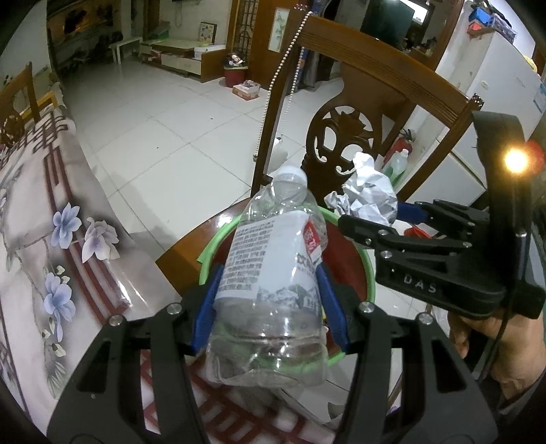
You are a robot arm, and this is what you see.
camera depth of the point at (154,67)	219.9 centimetres.
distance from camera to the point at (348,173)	46.1 centimetres.
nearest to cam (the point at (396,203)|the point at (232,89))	The point at (396,203).
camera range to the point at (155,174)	114.9 centimetres.
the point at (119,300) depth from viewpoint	14.0 centimetres.
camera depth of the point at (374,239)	13.0 centimetres.
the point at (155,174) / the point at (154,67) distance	244.7 centimetres.
